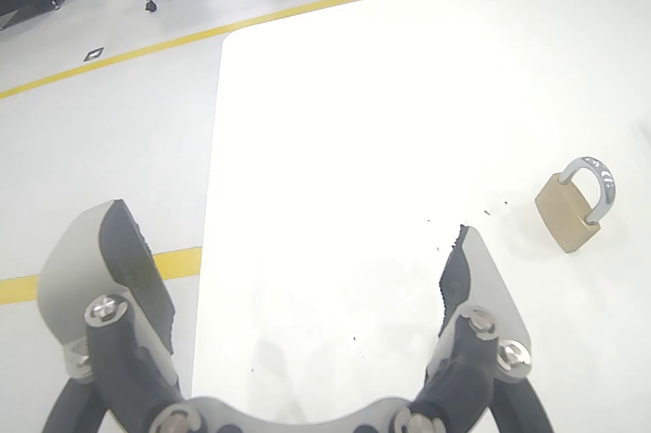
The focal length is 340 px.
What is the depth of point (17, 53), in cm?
255.0
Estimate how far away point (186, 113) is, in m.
1.579
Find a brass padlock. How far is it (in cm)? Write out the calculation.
Pixel: (573, 212)
Edges: (554, 173), (599, 225)
Span in pixels = sqrt((599 - 554)^2 + (225 - 173)^2) = 69 px
Physical span: about 4.5 cm
Distance from the camera = focal length * physical span / span in pixels = 340 * 4.5 / 69 = 22.2 cm
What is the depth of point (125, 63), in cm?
199.9
